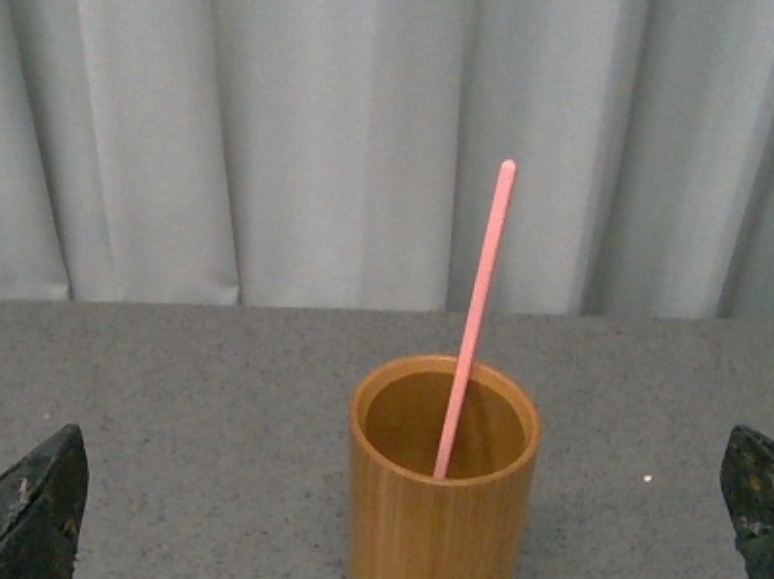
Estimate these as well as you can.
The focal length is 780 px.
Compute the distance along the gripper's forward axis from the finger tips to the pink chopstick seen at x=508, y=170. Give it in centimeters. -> 25.1 cm
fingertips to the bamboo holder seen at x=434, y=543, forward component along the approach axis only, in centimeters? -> 14.4 cm
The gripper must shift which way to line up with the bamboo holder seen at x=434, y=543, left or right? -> right
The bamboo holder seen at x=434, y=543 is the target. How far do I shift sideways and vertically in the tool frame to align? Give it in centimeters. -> right by 3.6 cm, down by 18.6 cm
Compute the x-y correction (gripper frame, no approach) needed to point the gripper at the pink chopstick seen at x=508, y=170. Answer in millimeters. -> right by 74 mm, down by 66 mm
